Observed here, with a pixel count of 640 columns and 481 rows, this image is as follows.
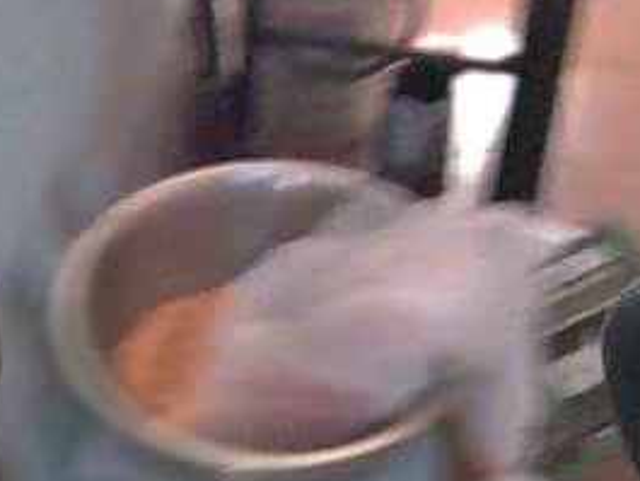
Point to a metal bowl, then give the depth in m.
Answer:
(189, 269), 0.768 m

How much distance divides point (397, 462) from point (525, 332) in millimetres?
128

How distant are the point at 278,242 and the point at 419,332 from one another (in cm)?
22.2

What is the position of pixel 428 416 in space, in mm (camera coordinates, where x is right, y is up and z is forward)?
(64, -106, 592)

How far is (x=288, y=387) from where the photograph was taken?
61.1cm

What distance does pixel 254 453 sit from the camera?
61.0 centimetres

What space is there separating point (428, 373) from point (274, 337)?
110 mm

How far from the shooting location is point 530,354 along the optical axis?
647mm

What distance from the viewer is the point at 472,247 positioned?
61.1 centimetres

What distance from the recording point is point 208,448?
0.57m

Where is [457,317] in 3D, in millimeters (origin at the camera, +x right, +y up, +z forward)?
(80, -46, 586)

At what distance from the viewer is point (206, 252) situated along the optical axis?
2.531ft

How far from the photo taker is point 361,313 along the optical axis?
1.928ft

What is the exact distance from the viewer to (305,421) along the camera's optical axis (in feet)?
1.99
